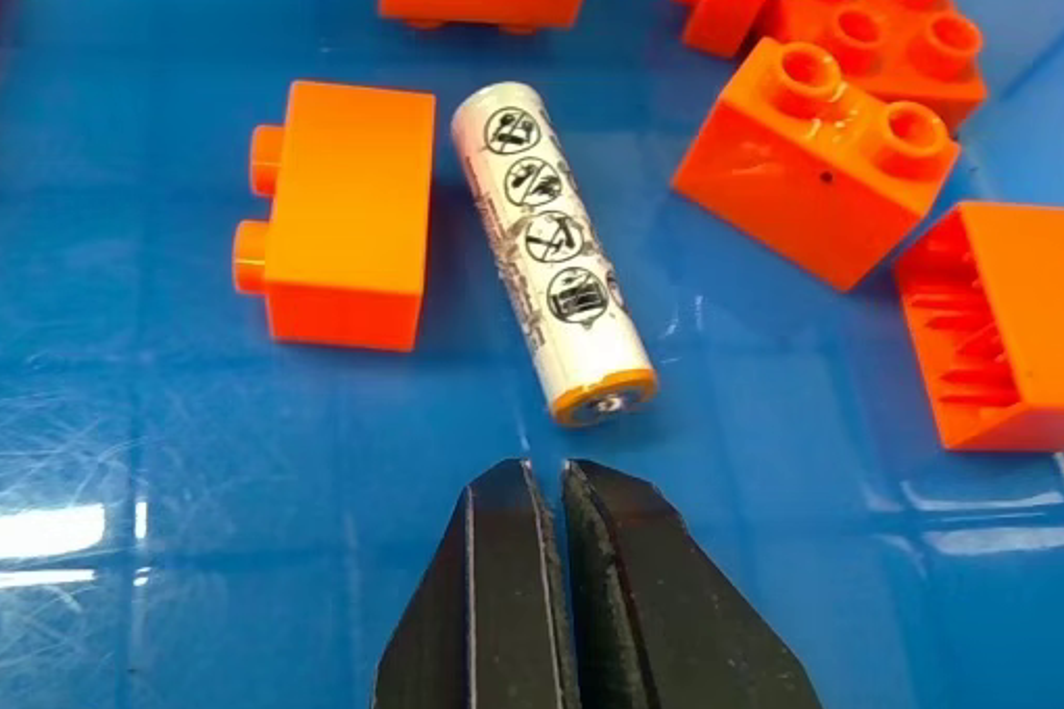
The real-world length of the small orange toy brick comes to approximately 3.8cm.
The 3D distance between the small orange toy brick and the small silver-grey cylindrical battery comes to 2.9cm.
Along the camera's viewing axis, the small orange toy brick is 11.0cm out.
